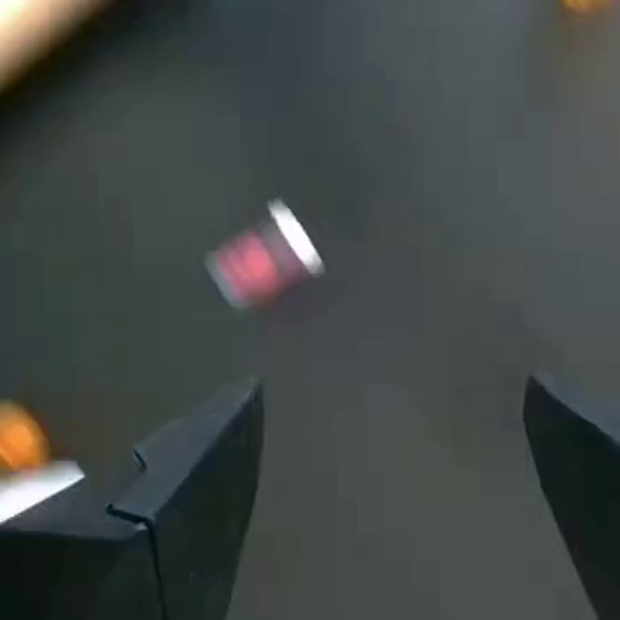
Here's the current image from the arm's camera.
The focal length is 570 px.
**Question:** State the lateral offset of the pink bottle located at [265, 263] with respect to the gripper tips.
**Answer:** 67 millimetres to the left

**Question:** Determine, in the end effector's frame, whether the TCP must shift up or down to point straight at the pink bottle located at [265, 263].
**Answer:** down

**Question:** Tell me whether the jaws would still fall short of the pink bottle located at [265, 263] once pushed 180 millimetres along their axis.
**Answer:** yes

